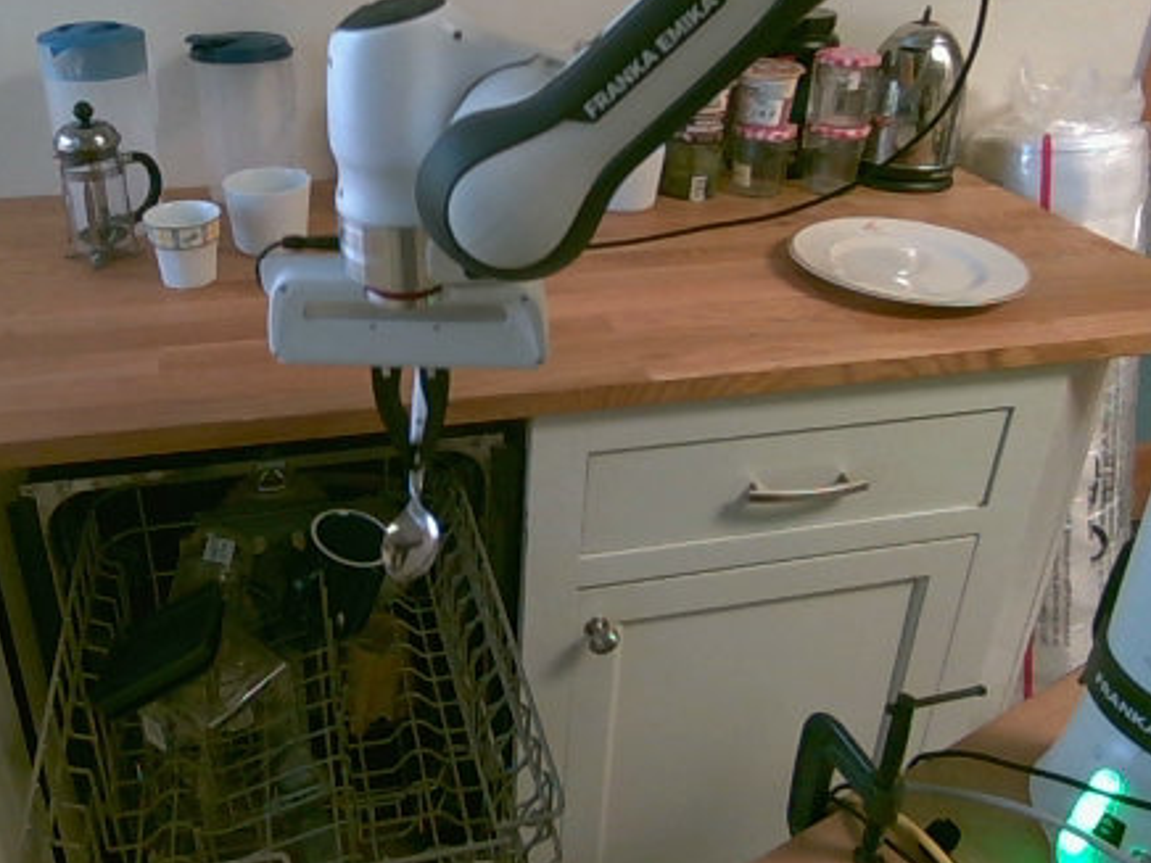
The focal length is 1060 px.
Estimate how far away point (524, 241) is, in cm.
56.7
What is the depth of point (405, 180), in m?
0.665
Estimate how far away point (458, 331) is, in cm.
74.2
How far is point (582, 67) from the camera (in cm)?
53.6
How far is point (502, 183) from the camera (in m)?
0.555
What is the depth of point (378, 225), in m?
0.683
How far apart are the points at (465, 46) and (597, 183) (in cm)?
13.9
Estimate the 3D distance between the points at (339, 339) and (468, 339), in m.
0.093
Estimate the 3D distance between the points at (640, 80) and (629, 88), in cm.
0.6
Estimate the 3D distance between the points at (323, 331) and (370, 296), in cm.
4.5
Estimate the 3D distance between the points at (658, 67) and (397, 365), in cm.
32.4
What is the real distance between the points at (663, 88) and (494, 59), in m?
0.138
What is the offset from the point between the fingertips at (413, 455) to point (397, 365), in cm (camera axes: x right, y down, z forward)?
-1.0, -7.3, -5.5
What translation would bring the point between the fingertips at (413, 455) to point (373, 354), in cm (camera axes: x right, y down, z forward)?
-2.7, -8.1, -6.5
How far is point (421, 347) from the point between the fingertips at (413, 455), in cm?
11.5
